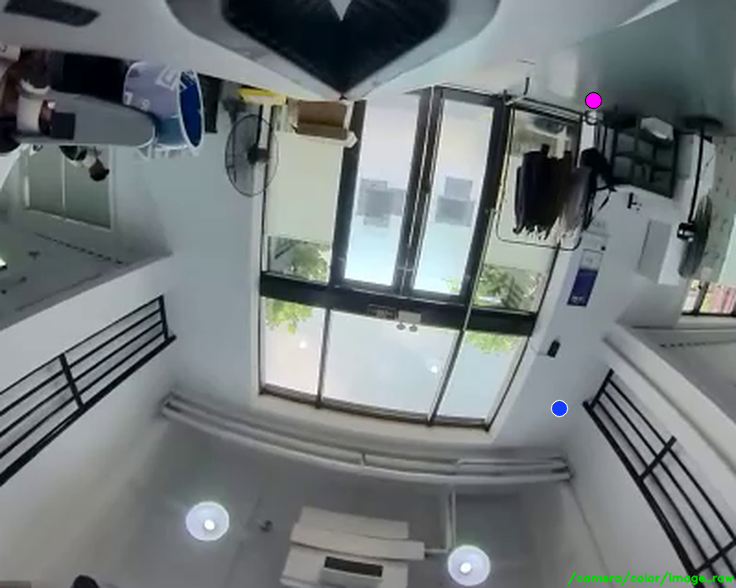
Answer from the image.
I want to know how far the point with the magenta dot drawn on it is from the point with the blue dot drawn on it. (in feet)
The actual distance between the point with the magenta dot drawn on it and the point with the blue dot drawn on it is close to 12.4 feet.
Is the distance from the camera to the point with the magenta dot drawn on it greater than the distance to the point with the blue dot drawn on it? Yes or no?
no
